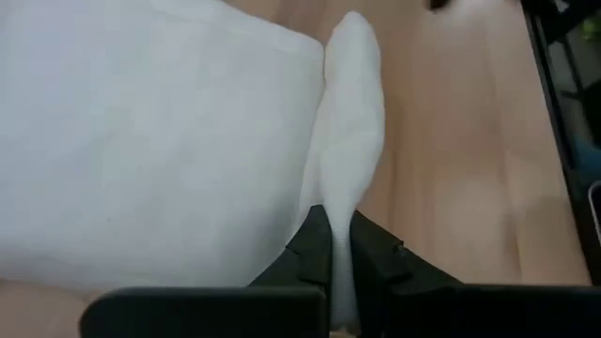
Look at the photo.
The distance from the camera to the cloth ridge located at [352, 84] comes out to 4.9 in.
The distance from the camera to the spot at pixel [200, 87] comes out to 4.6 in.
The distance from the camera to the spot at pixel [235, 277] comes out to 3.8 in.
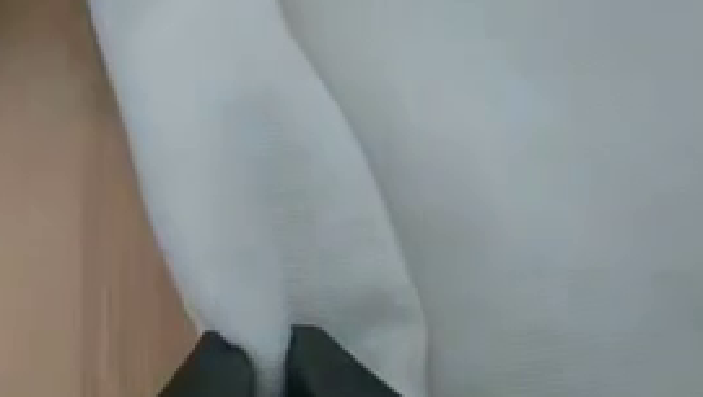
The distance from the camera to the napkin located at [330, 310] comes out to 4.4 in.
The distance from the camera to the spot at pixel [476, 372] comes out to 4.1 in.
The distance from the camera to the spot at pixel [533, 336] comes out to 4.0 in.
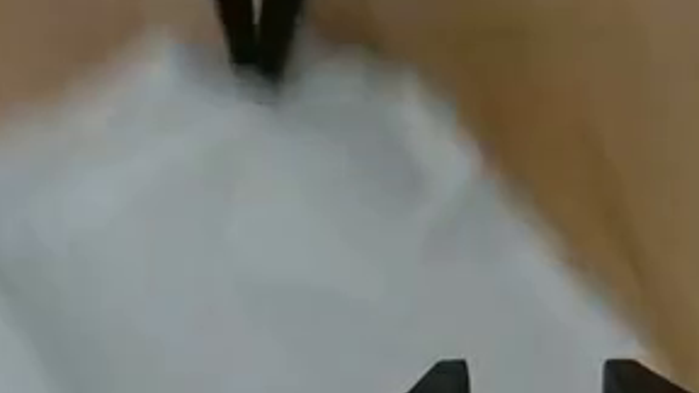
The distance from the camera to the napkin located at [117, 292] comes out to 8.0 in.
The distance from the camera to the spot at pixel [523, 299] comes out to 7.8 in.
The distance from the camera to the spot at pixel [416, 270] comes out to 8.0 in.
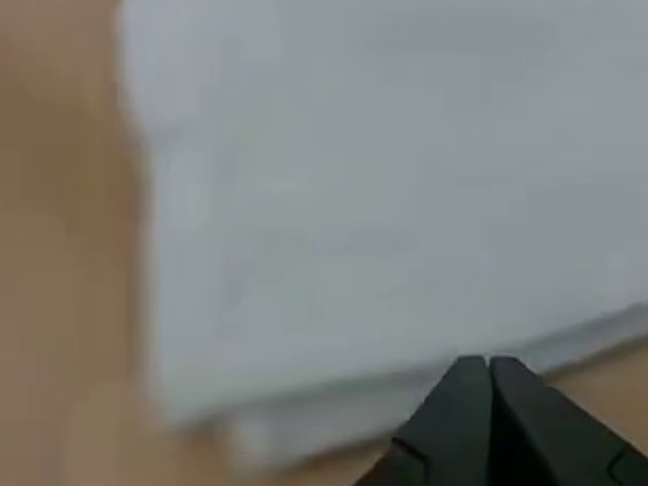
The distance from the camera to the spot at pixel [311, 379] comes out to 5.1 in.
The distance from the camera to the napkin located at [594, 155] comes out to 4.9 in.
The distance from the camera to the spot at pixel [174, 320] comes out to 5.8 in.
